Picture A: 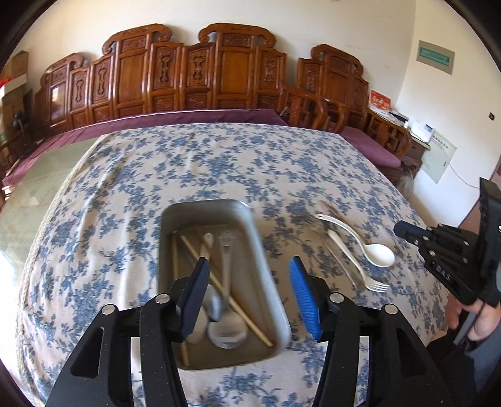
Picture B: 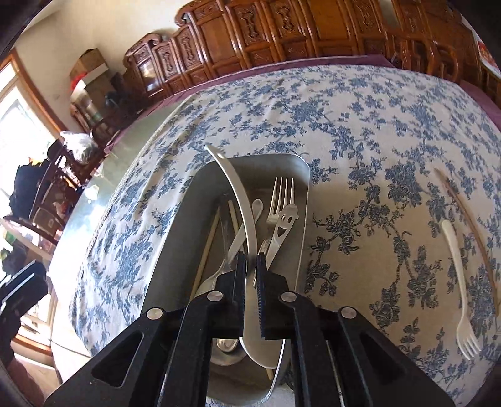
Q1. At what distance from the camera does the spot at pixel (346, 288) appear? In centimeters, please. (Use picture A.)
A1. 25.2

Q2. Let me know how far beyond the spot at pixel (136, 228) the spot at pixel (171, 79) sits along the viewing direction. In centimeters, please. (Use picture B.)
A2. 89.8

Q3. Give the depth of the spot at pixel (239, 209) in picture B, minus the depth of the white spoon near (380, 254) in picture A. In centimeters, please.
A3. -6.1

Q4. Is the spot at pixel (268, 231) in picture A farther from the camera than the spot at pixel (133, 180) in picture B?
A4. No.

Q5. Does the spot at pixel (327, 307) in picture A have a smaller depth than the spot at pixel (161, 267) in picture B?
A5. Yes.

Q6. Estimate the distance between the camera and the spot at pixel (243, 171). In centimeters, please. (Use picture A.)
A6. 42.8

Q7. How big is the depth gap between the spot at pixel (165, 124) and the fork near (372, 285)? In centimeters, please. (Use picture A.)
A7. 62.6

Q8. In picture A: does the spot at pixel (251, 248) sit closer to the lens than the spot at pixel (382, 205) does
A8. Yes.

